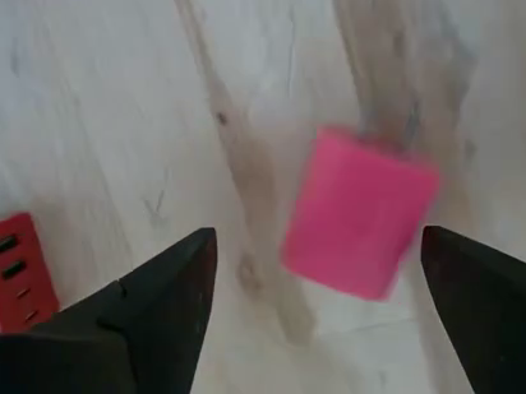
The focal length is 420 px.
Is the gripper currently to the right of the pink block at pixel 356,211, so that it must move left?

no

